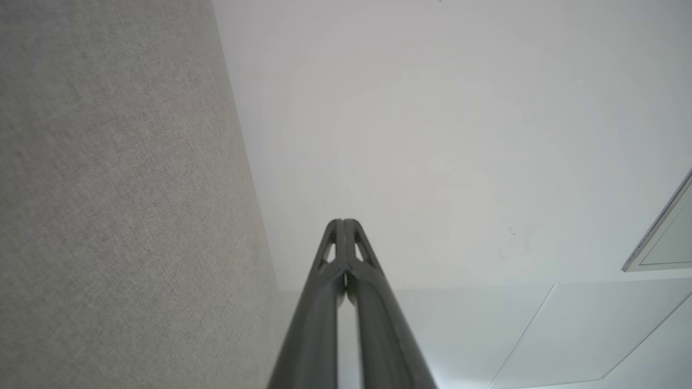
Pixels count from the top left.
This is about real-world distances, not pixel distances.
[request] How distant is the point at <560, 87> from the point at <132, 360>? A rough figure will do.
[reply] around 705 mm
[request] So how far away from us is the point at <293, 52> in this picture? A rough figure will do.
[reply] around 492 mm
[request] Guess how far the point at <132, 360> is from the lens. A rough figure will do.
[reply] around 174 mm
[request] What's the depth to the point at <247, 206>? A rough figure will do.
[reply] around 385 mm
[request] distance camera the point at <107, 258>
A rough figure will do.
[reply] around 158 mm
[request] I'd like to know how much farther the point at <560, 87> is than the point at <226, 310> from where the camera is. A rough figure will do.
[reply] around 189 mm
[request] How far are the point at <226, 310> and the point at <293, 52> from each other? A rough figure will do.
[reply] around 433 mm
